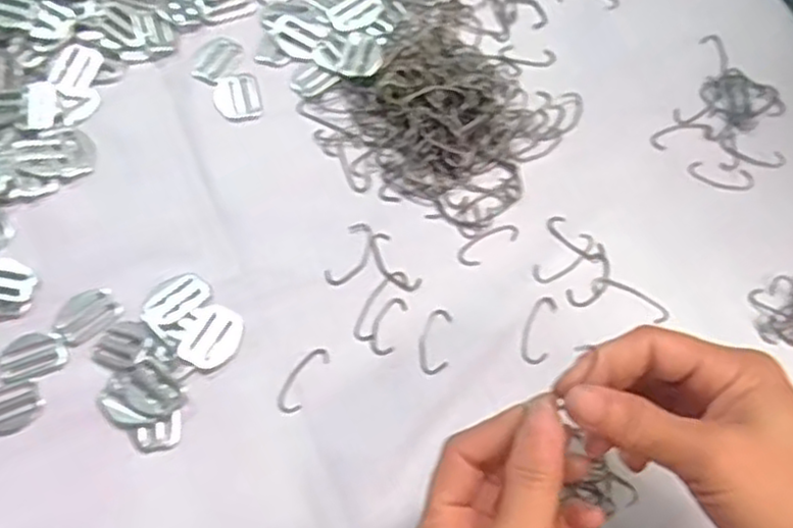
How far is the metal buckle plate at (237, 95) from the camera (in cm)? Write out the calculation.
Opposite edges: (212, 98), (260, 98)
Physical span ≈ 2.9 cm
Span in the image = 260 − 212 = 48 px
Focal length ≈ 730 px
Depth = focal length × physical span / span in the image = 730 × 2.9 / 48 = 44.1 cm
